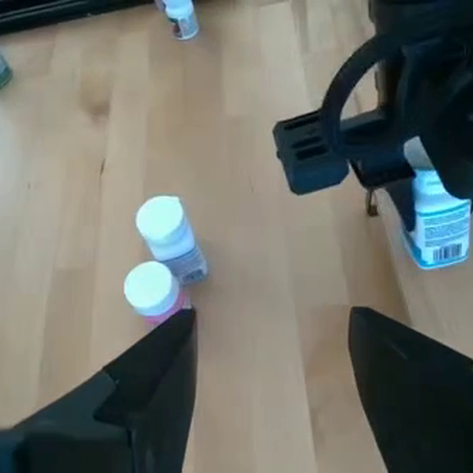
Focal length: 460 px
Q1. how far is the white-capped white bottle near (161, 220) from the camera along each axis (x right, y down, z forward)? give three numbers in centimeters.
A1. (-5.9, -2.6, 35.9)

